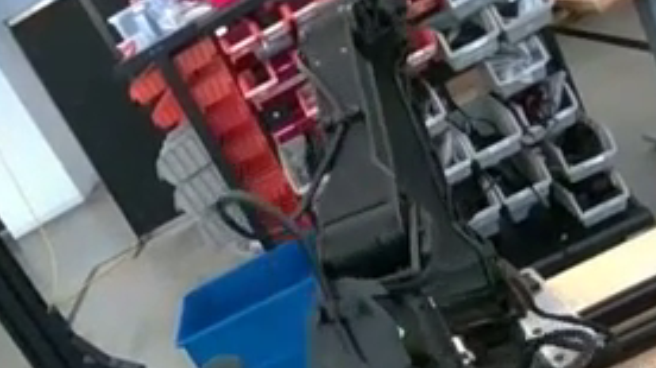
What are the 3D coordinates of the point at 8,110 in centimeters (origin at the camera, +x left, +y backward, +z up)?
(208.6, -481.2, 48.8)

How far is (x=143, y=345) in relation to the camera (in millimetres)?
3363

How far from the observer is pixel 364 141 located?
574 millimetres

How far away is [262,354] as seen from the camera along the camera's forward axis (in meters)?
2.298

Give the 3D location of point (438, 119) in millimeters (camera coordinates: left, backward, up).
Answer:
(-300, -2284, 176)

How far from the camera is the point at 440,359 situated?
0.518 meters

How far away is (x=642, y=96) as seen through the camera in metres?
3.401

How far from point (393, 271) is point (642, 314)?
32.9 centimetres

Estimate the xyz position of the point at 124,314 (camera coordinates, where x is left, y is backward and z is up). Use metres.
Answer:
(1.053, -3.828, -0.674)

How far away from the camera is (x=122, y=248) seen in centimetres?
485.7

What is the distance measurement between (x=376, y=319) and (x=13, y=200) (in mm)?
4908

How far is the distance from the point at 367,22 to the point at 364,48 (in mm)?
23

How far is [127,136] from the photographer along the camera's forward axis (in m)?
4.428

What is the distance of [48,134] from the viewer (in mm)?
4851

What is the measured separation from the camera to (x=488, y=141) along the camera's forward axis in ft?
7.663

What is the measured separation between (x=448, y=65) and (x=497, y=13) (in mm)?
184

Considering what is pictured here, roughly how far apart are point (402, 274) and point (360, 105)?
0.138 m
